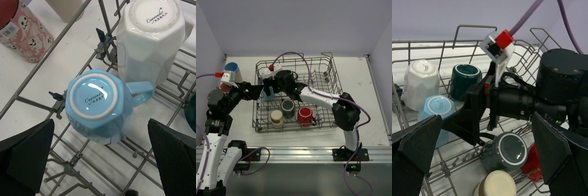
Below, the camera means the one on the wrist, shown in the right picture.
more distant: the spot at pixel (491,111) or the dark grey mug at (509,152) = dark grey mug at (509,152)
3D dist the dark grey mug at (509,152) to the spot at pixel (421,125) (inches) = 10.3
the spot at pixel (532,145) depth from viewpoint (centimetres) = 40.6
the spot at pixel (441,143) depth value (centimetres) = 37.4
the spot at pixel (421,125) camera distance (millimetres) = 120
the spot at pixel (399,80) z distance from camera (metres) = 0.483
